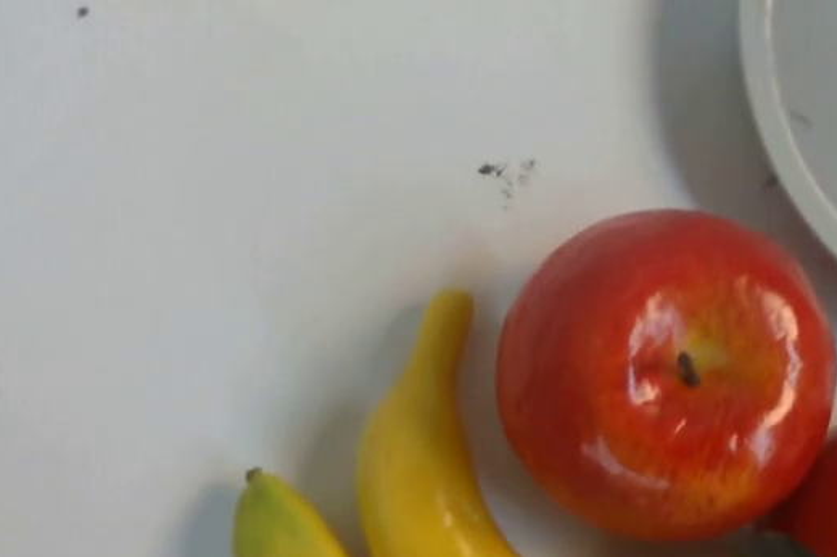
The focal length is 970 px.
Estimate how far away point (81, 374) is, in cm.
29.6
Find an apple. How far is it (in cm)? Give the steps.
Pixel: (668, 363)
Endpoints: (498, 374), (836, 374)
Size in pixels = 836 − 498 = 338 px
True size ≈ 7.9 cm
Distance = focal length × true size ÷ size in pixels = 970 × 7.9 ÷ 338 = 22.7 cm
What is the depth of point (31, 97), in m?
0.293
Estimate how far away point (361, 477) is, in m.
0.271
